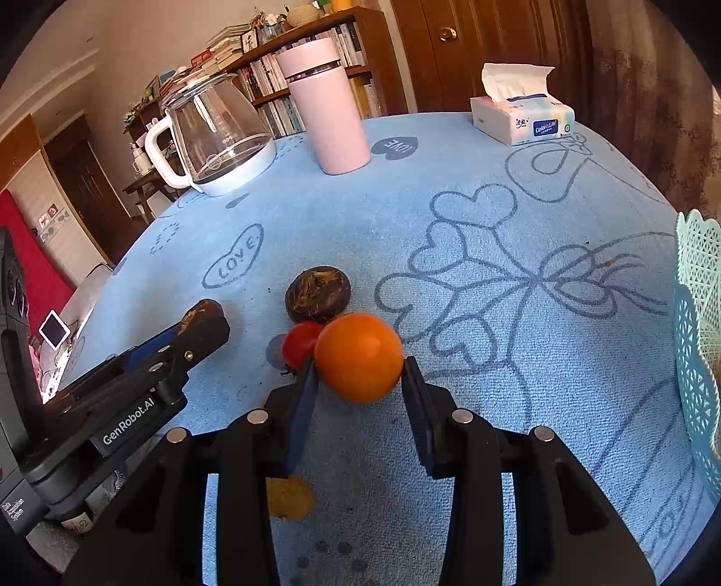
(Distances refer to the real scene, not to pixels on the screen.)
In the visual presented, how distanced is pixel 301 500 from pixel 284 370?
0.258 ft

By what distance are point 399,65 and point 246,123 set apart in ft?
3.193

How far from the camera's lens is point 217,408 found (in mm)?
148

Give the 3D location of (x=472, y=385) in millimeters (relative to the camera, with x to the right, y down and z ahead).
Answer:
(56, 44, 122)

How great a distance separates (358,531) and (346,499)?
0.017 meters

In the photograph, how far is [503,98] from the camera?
244 mm

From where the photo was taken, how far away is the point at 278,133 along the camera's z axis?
1.237 meters

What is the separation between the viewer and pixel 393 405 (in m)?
0.127

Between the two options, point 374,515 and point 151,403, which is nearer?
point 151,403

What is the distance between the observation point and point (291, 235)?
0.781 ft

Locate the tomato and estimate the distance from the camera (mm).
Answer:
(300, 343), 137 mm

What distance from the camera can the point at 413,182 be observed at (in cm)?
24.3

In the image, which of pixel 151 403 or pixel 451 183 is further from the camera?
pixel 451 183

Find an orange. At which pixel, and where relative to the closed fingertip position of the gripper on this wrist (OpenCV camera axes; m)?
(359, 357), offset (0.000, -0.013, -0.027)

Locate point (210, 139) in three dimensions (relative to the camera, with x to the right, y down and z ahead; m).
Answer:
(-0.219, -0.232, 0.322)

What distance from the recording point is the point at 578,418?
0.092 m

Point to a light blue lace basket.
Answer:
[695, 342]

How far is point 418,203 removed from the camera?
22.0 centimetres

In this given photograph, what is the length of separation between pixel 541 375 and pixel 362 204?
0.197m

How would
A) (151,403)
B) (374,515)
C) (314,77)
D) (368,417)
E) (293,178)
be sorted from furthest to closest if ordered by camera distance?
(293,178)
(314,77)
(368,417)
(374,515)
(151,403)
